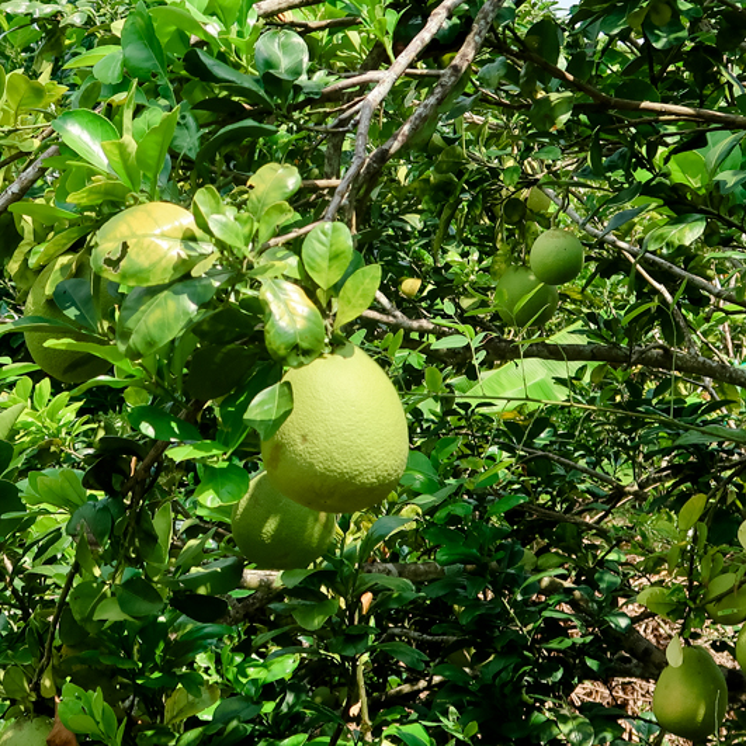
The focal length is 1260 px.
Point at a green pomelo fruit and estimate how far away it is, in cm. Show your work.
Pixel: (339, 436)
Edge pixels: (323, 509), (357, 347)
Span in the image = √((357 − 323)² + (509 − 347)²) = 166 px
Actual span ≈ 17.5 cm
Depth = focal length × actual span ÷ span in the image = 1260 × 17.5 ÷ 166 = 132.8 cm
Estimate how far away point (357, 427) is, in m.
1.32
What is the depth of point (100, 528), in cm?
153.1
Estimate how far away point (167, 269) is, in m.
1.25
